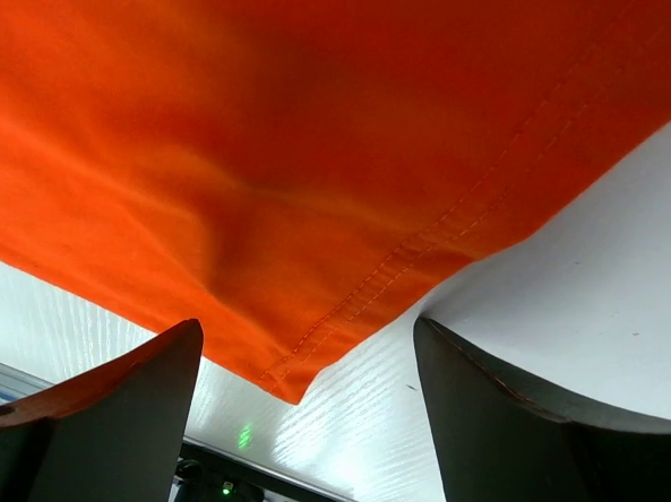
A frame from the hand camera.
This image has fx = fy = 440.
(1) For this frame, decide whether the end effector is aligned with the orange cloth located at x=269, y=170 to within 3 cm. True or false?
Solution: false
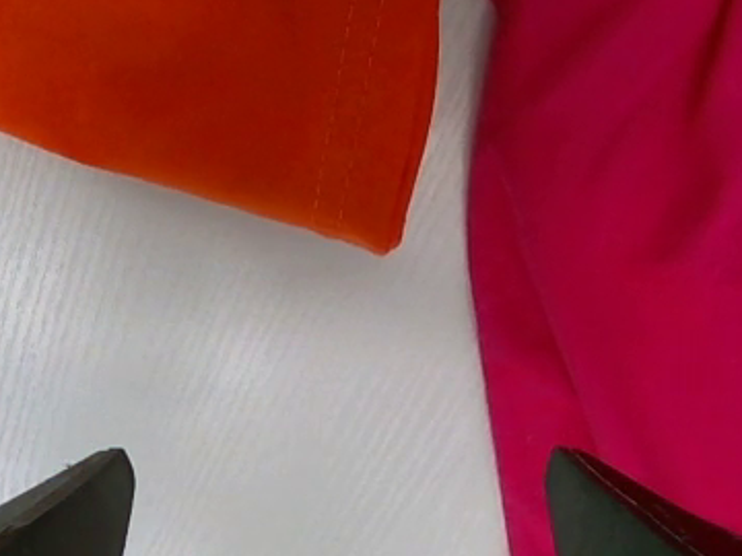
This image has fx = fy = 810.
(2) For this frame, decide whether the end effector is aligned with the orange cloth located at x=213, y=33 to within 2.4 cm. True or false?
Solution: false
